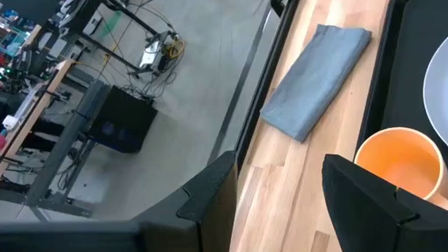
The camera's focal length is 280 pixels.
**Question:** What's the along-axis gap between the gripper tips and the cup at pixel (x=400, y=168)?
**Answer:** 21.4 cm

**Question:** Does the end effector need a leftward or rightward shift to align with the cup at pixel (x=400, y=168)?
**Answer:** right

